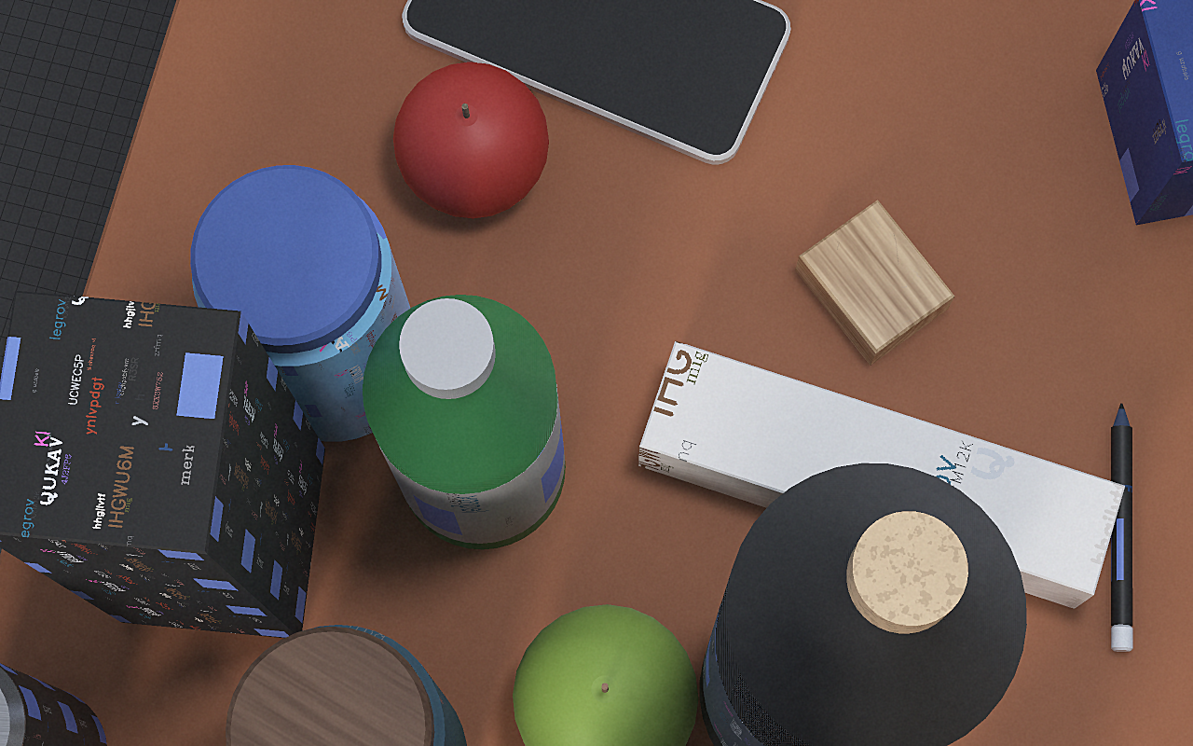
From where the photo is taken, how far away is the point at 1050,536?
2.819 ft

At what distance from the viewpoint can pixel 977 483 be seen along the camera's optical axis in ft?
2.836

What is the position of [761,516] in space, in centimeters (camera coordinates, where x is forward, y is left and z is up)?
(66.5, -4.9, -4.2)

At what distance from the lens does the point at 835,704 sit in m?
0.633

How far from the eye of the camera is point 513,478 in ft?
2.578

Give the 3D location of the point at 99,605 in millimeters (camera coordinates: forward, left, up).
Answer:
(845, 187, -87)

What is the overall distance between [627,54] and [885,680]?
0.395 meters

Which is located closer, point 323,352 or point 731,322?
point 323,352

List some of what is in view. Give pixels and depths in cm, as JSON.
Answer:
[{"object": "jar", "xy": [303, 283], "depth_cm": 77.0}, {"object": "bottle", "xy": [864, 616], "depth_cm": 59.6}]

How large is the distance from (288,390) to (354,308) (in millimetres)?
56

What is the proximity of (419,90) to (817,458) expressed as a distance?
0.215 m

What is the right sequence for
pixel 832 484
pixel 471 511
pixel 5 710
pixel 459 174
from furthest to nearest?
1. pixel 459 174
2. pixel 471 511
3. pixel 5 710
4. pixel 832 484

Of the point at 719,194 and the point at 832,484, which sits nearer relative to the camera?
the point at 832,484

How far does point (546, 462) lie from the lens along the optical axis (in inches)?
32.04

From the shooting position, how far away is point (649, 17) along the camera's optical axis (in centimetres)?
94.5

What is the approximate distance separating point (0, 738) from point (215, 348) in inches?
6.28

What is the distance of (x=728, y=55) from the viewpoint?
94.1 centimetres

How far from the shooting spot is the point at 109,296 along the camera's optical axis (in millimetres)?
927
